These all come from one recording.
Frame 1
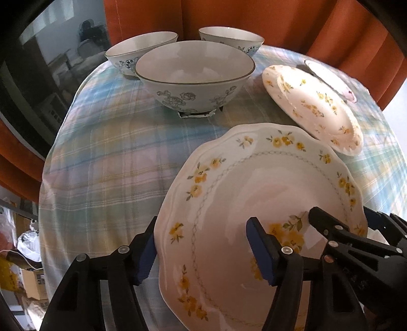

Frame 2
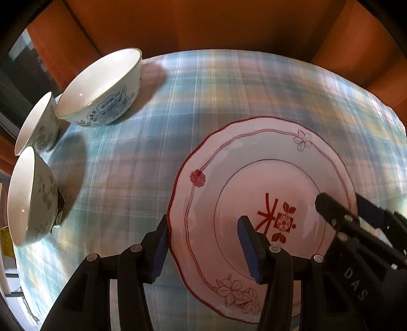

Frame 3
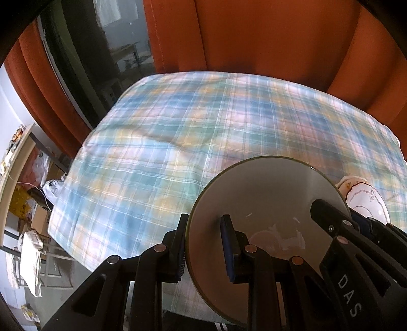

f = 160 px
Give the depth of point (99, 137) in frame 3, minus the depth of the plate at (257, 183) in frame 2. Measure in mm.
177 millimeters.
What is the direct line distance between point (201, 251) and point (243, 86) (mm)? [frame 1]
239 millimeters.
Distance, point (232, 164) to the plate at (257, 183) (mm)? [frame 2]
28 millimeters.
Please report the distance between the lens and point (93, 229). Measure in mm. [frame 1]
123 millimeters.
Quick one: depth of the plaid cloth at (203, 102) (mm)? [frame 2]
177 millimeters.
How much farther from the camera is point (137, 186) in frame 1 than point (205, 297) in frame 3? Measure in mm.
77 millimeters.
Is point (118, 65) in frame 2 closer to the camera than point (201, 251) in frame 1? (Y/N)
N.
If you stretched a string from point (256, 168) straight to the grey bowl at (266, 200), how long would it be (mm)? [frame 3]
31 millimeters.
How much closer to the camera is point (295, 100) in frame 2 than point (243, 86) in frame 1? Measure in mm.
41 millimeters.
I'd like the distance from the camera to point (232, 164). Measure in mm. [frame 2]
128 millimeters.
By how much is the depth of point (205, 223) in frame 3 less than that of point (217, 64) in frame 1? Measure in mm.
57 millimeters.
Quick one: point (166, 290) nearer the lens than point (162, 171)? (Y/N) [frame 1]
Y.
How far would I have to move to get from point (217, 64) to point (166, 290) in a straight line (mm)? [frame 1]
234 millimeters.
